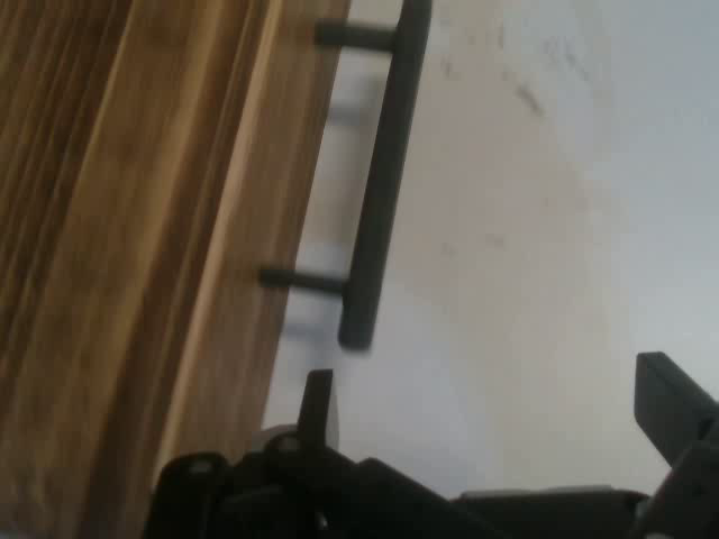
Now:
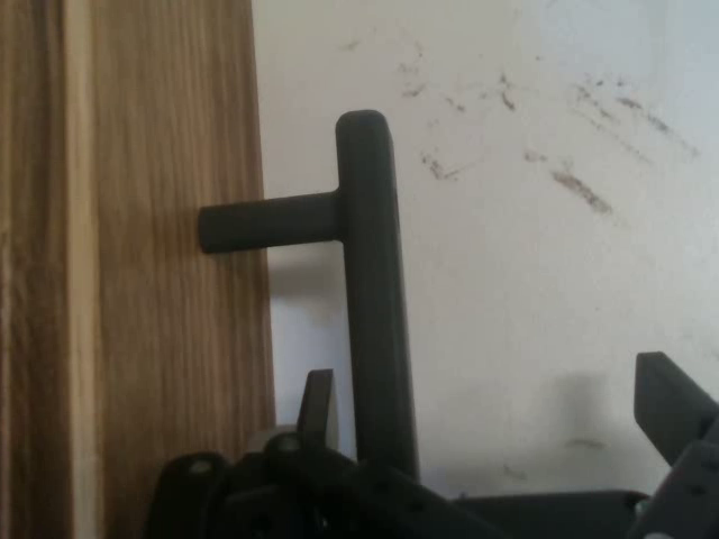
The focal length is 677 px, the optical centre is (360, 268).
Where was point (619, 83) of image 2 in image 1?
[567, 45]
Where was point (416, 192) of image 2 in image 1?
[432, 82]
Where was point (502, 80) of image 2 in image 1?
[500, 32]
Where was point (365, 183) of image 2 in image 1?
[412, 25]
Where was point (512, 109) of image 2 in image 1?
[501, 47]
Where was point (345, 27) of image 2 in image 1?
out of view
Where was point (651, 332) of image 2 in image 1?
[549, 188]
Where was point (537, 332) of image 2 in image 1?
[484, 175]
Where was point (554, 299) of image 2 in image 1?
[498, 158]
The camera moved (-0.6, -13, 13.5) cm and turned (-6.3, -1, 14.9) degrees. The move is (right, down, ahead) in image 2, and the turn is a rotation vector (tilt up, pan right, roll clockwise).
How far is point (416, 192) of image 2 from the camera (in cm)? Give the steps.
Match in image 1: (432, 82)
Lens distortion: small
With the camera's turn undone = (432, 82) rotated by (6.3, 1, -14.9) degrees = (385, -15)
Shift in y = -15 - 192 = -207 px
Pixels from centre = -15 - 268 = -283 px
Depth = (focal length * move down - pixels from centre * move ahead) / shift = (677 * (-13) - (-283) * 13.5) / (-207) = (-8801 - (-3820.5)) / (-207) = -4980.5 / (-207) = 24.1 cm
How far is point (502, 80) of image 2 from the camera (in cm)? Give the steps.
Match in image 1: (500, 32)
Lens distortion: small
With the camera's turn undone = (500, 32) rotated by (6.3, 1, -14.9) degrees = (441, -87)
Shift in y = -87 - 80 = -167 px
Pixels from centre = -87 - 268 = -355 px
Depth = (focal length * move down - pixels from centre * move ahead) / shift = (677 * (-13) - (-355) * 13.5) / (-167) = (-8801 - (-4792.5)) / (-167) = -4008.5 / (-167) = 24.0 cm
